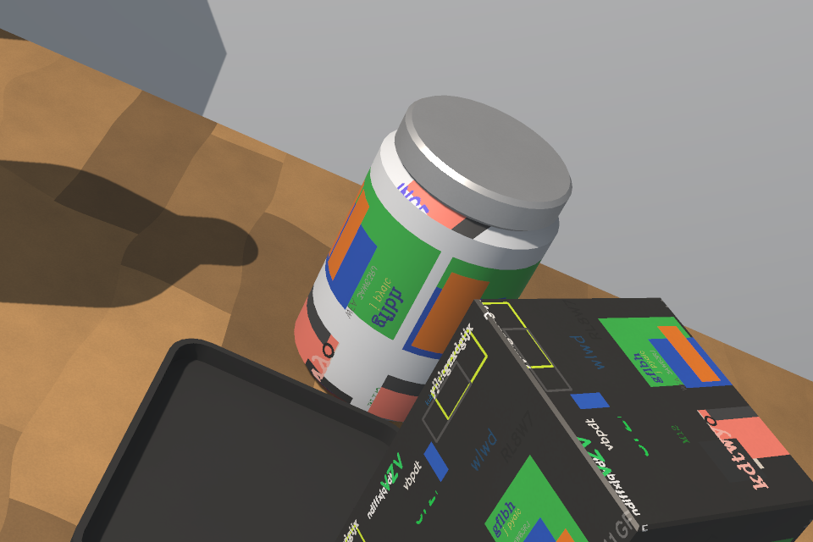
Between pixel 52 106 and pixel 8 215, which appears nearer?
pixel 8 215

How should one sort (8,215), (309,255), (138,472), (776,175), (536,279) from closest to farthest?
(138,472)
(8,215)
(309,255)
(536,279)
(776,175)

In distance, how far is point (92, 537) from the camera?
46.8 cm

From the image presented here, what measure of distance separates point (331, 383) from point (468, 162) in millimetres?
116

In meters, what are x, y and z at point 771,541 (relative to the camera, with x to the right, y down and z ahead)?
(0.088, 0.065, 0.327)

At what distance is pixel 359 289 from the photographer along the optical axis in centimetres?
55.5

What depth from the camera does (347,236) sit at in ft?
1.84

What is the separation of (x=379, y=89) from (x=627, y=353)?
0.47 meters

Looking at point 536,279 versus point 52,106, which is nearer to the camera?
point 52,106

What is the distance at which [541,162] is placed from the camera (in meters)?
0.56

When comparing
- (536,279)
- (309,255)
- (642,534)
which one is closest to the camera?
(642,534)

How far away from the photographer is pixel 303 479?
534 mm

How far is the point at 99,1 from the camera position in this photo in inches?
30.42

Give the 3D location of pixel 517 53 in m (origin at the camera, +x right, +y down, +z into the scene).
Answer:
(0.063, -0.123, 0.763)

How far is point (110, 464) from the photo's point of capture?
19.13 inches

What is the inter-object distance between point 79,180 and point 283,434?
0.562 feet

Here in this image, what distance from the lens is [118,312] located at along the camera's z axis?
57.1 centimetres

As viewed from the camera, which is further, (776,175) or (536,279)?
(776,175)

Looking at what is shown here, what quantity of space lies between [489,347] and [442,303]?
0.22 meters

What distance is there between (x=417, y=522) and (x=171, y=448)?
0.19m

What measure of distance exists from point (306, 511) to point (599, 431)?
23.4 centimetres

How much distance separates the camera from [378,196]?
1.779ft

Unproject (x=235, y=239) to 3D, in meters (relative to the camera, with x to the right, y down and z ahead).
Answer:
(-0.082, -0.015, 0.647)
